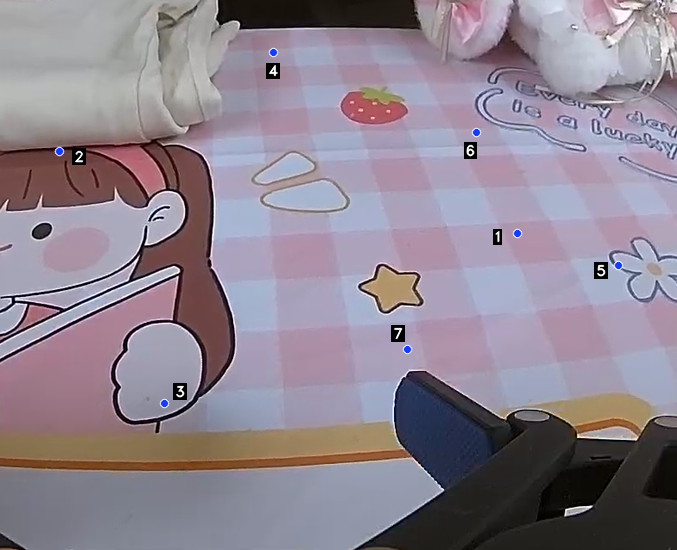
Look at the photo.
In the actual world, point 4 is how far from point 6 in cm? 14.4
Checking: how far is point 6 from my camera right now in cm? 33.4
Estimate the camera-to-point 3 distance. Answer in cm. 20.7
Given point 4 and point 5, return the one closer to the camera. point 5
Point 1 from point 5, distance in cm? 4.9
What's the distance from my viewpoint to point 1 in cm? 27.9
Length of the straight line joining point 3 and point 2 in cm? 16.9
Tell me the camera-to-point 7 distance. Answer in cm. 23.1
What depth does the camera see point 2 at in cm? 30.4
